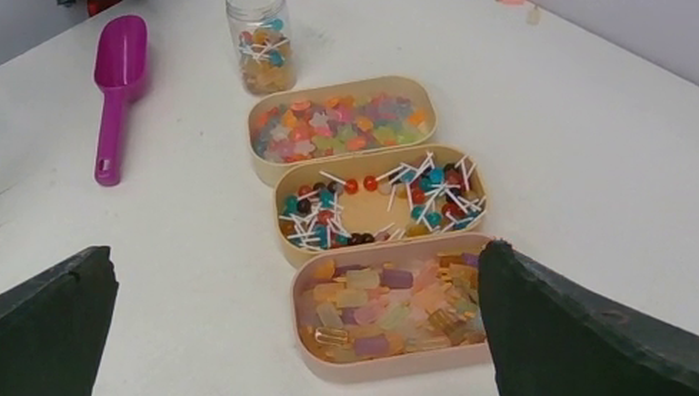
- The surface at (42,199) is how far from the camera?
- Roughly 24.4 inches from the viewpoint.
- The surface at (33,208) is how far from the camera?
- Roughly 24.2 inches from the viewpoint.
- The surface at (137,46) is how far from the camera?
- Roughly 27.4 inches from the viewpoint.
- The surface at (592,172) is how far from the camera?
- Roughly 24.5 inches from the viewpoint.
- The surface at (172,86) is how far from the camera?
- Roughly 28.2 inches from the viewpoint.
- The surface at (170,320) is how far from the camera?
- Roughly 21.1 inches from the viewpoint.
